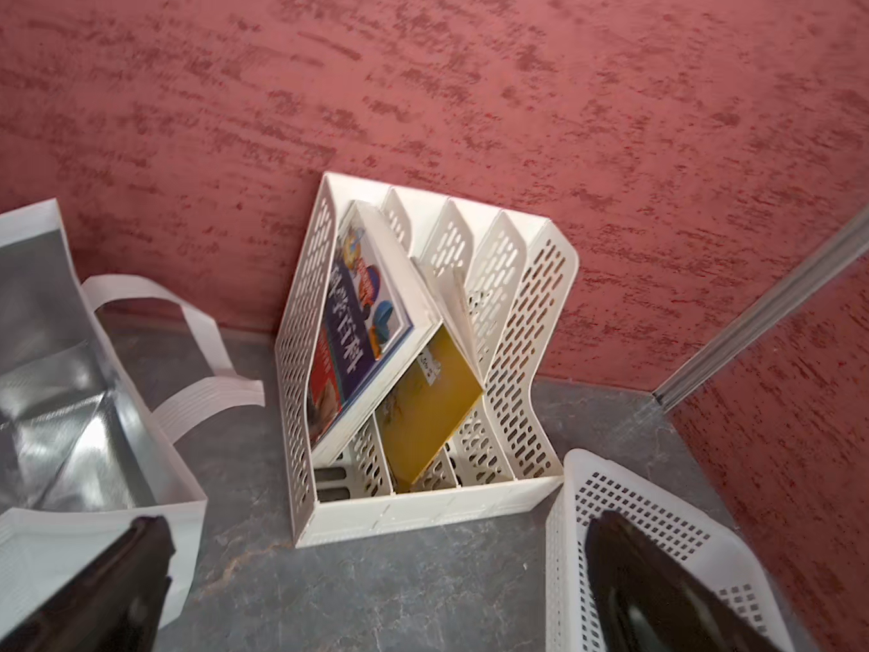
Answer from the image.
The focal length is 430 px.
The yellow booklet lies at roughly 0.437 m from the camera.
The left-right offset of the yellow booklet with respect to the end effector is 0.050 m right.
